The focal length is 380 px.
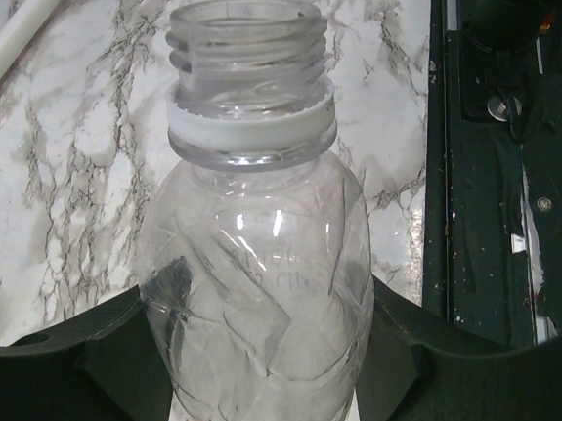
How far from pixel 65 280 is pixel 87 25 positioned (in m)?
0.310

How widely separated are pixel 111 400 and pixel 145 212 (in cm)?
30.1

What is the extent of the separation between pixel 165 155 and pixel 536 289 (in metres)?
0.350

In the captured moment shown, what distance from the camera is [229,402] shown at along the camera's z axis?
0.274 ft

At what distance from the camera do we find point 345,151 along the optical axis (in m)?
0.365

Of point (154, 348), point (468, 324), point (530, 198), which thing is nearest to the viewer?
point (154, 348)

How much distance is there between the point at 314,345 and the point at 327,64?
37.5 cm

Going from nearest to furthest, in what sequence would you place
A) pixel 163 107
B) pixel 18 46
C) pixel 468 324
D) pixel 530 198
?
pixel 468 324, pixel 530 198, pixel 163 107, pixel 18 46

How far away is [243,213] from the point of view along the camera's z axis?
7.6 centimetres

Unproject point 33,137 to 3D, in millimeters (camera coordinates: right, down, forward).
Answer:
(-264, -78, 410)

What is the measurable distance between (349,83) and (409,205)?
14.3 centimetres

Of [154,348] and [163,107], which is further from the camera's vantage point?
[163,107]

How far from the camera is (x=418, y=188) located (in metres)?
0.345

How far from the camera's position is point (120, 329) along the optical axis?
8.6 cm

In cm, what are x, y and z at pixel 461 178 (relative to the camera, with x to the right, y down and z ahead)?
(16.3, -2.9, 34.4)

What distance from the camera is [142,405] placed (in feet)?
0.319

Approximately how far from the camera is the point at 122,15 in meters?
0.463

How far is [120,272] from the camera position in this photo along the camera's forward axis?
34.4cm

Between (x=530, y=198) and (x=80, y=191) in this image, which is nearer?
(x=530, y=198)

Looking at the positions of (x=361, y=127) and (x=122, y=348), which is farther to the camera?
(x=361, y=127)

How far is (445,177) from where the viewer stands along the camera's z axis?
1.138ft

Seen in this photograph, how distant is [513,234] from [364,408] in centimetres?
27.3

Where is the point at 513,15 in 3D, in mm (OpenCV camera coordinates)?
(203, -171, 335)
